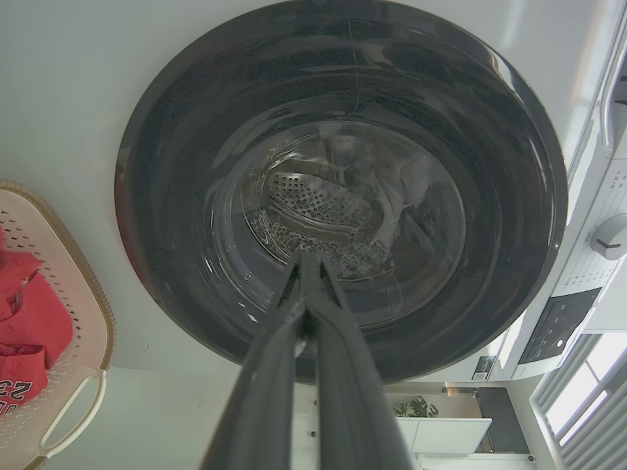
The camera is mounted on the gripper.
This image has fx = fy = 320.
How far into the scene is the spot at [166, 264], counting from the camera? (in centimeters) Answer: It's 38.6 centimeters away.
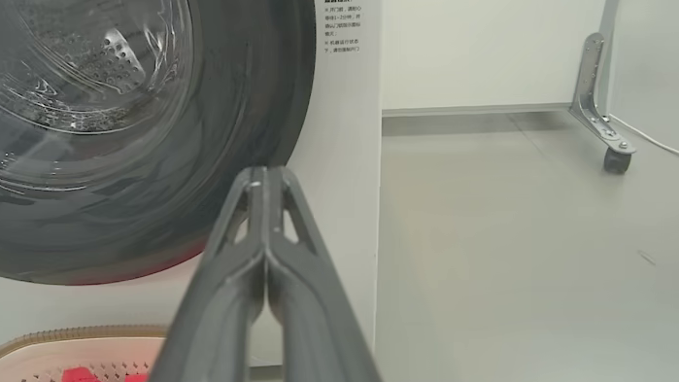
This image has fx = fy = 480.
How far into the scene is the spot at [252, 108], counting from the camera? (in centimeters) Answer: It's 39.5 centimeters away.
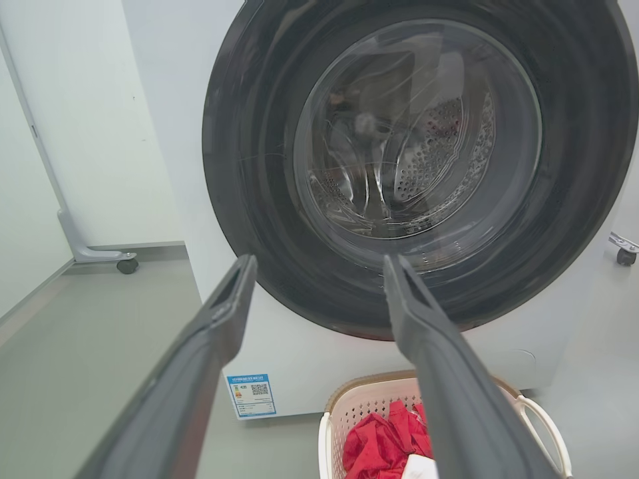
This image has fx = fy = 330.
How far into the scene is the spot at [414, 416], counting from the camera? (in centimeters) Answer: It's 49.3 centimeters away.
